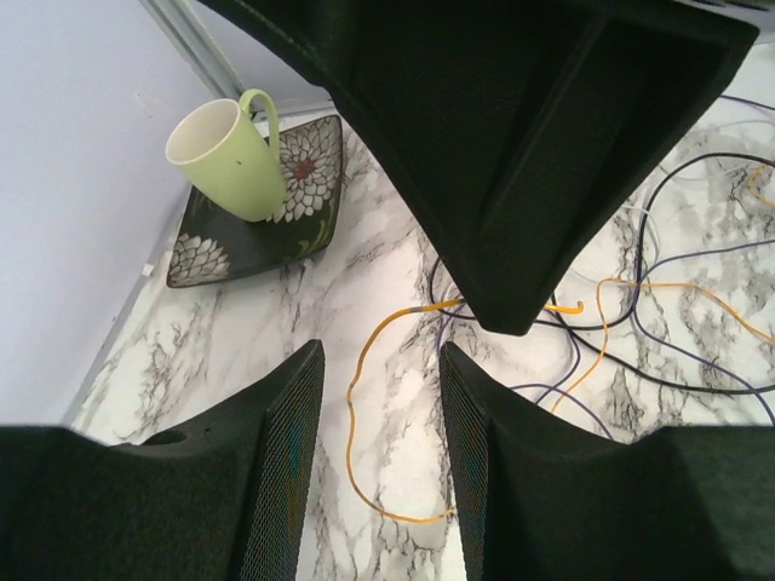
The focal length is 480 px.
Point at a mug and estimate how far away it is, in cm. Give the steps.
Pixel: (240, 188)
Edges: (218, 99), (230, 212)
Size in pixels = √((230 − 218)² + (212 − 99)²) = 114 px
True size ≈ 10.7 cm
Distance from the camera = focal length × true size / size in pixels = 480 × 10.7 / 114 = 45.1 cm
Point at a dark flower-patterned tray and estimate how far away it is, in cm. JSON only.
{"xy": [219, 247], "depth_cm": 50.2}
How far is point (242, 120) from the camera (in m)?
0.424
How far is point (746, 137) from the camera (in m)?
0.353
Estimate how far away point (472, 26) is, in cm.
8.0
